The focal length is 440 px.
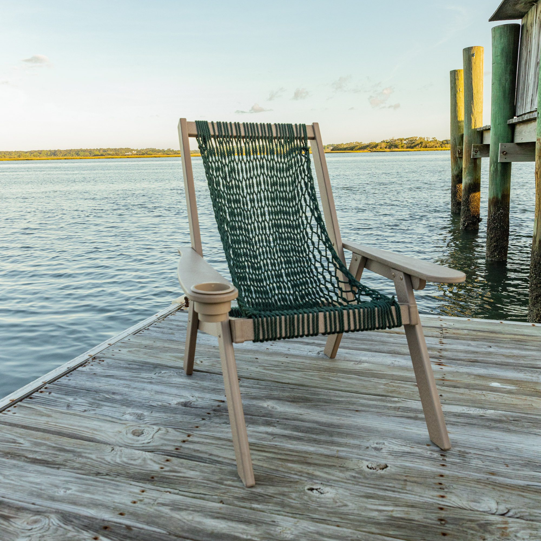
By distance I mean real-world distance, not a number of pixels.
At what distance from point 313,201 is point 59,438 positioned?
52.7 inches

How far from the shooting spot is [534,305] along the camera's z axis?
3.40 m

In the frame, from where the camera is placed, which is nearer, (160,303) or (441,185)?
(160,303)

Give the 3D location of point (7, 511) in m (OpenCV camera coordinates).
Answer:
(-0.66, 0.60, 1.11)

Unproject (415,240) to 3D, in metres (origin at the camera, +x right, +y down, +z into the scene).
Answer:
(2.68, -0.56, 8.21)

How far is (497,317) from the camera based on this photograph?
4320 millimetres

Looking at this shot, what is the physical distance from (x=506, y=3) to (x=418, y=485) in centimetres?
470

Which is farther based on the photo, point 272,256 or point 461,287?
point 461,287

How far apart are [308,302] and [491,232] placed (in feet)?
15.9

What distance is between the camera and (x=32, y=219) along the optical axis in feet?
37.0

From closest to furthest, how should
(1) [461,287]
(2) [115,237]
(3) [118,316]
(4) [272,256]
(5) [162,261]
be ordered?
1. (4) [272,256]
2. (3) [118,316]
3. (1) [461,287]
4. (5) [162,261]
5. (2) [115,237]

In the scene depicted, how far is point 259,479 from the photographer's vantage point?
1.23m

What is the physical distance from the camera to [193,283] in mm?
1126

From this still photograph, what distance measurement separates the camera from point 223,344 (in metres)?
1.24

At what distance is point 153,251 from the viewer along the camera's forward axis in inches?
300

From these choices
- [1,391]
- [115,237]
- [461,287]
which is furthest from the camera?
[115,237]

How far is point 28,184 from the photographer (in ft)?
86.9

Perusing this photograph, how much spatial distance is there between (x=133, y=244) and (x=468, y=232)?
6.21 m

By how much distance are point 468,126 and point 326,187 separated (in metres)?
5.88

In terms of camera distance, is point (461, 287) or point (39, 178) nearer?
point (461, 287)

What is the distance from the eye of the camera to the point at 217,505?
44.4 inches

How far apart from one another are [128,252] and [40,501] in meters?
6.57

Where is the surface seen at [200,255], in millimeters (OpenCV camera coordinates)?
(-259, -57, 1645)
